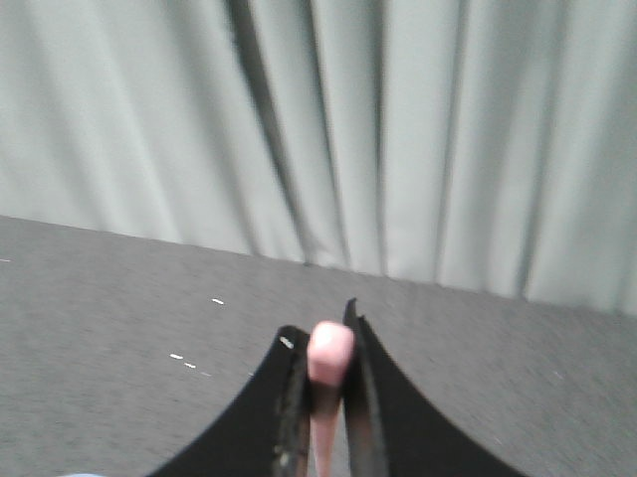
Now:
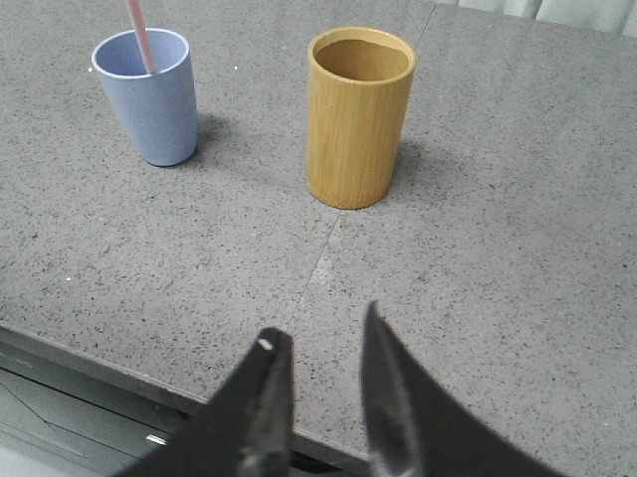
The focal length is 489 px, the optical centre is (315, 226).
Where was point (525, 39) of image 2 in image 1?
[520, 331]
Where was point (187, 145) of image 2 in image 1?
out of view
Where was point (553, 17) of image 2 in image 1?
[544, 295]
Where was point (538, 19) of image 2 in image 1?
[528, 297]
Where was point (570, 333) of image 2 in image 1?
out of view
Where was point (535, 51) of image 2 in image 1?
[536, 350]
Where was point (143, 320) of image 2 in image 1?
out of view
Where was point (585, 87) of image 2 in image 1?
[606, 410]
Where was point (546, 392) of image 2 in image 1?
out of view
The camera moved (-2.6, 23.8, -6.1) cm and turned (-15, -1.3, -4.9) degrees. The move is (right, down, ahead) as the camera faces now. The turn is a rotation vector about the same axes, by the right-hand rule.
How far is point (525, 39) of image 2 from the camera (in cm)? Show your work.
In image 1: (520, 331)
Lens distortion: small
Without the rotation = (520, 331) rotated by (15, 1.3, 4.9) degrees = (524, 219)
Disparity in y = 219 - 39 = 180 px
Pixels from centre = 219 - 226 = -7 px
Depth = (focal length · move down - pixels from centre · move ahead) / disparity = (489 · 23.8 - (-7) · (-6.1)) / 180 = (11638.2 - 42.7) / 180 = 11595.5 / 180 = 64.4 cm
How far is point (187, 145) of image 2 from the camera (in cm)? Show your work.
In image 1: out of view, so can't triangulate
Depth by eye ≈ 46.4 cm
